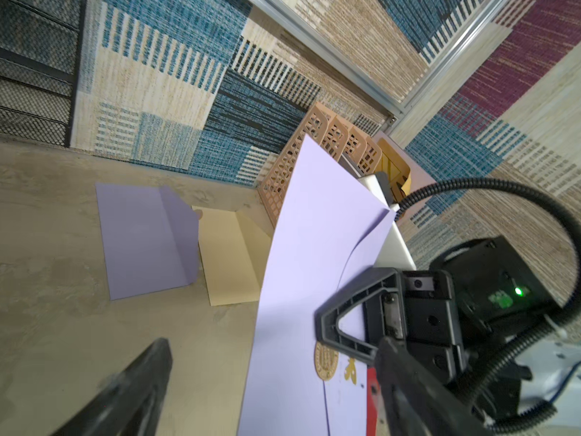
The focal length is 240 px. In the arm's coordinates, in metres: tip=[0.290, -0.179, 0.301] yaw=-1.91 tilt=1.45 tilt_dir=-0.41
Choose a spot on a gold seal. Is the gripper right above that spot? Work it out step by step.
Gold seal: at (325, 362)
Spot straight below the gripper: (255, 369)
Error right in the picture ≈ 0.047 m
Error up in the picture ≈ 0.018 m
Picture right, in the arm's axes = (cos(yaw), sin(yaw)) = (cos(-1.91), sin(-1.91)) = (-0.333, -0.943)
Picture up, in the arm's axes = (-sin(yaw), cos(yaw)) = (0.943, -0.333)
Move = error right × picture right + error up × picture up = 0.047 × (-0.333, -0.943) + 0.018 × (0.943, -0.333) = (0.001, -0.050) m
New position = tip + move = (0.290, -0.179) + (0.001, -0.050) = (0.291, -0.229) m
Length of the move = √(0.001² + (-0.050)²) = 0.050 m
Lined up (within 0.02 m)? 0.050 ≥ 0.02, so no
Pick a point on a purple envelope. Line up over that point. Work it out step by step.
Purple envelope: at (145, 242)
Spot straight below the gripper: (255, 369)
Error right in the picture ≈ -0.102 m
Error up in the picture ≈ 0.268 m
Picture right, in the arm's axes = (cos(yaw), sin(yaw)) = (cos(-1.91), sin(-1.91)) = (-0.333, -0.943)
Picture up, in the arm's axes = (-sin(yaw), cos(yaw)) = (0.943, -0.333)
Move = error right × picture right + error up × picture up = -0.102 × (-0.333, -0.943) + 0.268 × (0.943, -0.333) = (0.287, 0.007) m
New position = tip + move = (0.290, -0.179) + (0.287, 0.007) = (0.577, -0.172) m
Length of the move = √(0.287² + 0.007²) = 0.287 m
Lined up to begin with (within 0.02 m)? 0.287 ≥ 0.02, so no
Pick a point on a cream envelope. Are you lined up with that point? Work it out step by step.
Cream envelope: at (230, 260)
Spot straight below the gripper: (255, 369)
Error right in the picture ≈ 0.050 m, after correcting for the viewing angle (in raw pixels, the point is left of the landing spot)
Error up in the picture ≈ 0.305 m
Picture right, in the arm's axes = (cos(yaw), sin(yaw)) = (cos(-1.91), sin(-1.91)) = (-0.333, -0.943)
Picture up, in the arm's axes = (-sin(yaw), cos(yaw)) = (0.943, -0.333)
Move = error right × picture right + error up × picture up = 0.050 × (-0.333, -0.943) + 0.305 × (0.943, -0.333) = (0.271, -0.149) m
New position = tip + move = (0.290, -0.179) + (0.271, -0.149) = (0.561, -0.328) m
Length of the move = √(0.271² + (-0.149)²) = 0.309 m
Lined up (within 0.02 m)? 0.309 ≥ 0.02, so no
